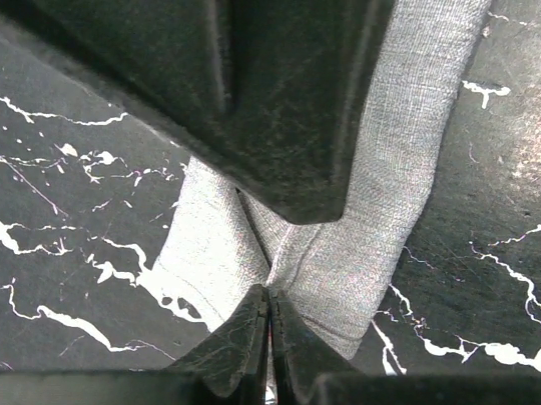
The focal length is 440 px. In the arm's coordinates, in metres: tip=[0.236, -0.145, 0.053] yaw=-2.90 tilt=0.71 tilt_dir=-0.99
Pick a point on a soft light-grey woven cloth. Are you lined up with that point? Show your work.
Soft light-grey woven cloth: at (329, 264)
Spot straight below the gripper: (283, 278)
Gap right in the picture ≈ 0.017 m
Gap up in the picture ≈ 0.006 m
Picture right, in the arm's axes = (cos(yaw), sin(yaw)) = (cos(-2.90), sin(-2.90)) = (-0.971, -0.239)
Picture up, in the arm's axes = (-sin(yaw), cos(yaw)) = (0.239, -0.971)
Move = gap right × picture right + gap up × picture up = 0.017 × (-0.971, -0.239) + 0.006 × (0.239, -0.971) = (-0.015, -0.010) m
New position = tip + move = (0.236, -0.145) + (-0.015, -0.010) = (0.221, -0.155) m
Length of the move = √((-0.015)² + (-0.010)²) = 0.018 m
Lined up (within 0.02 m)? 0.018 < 0.02, so yes
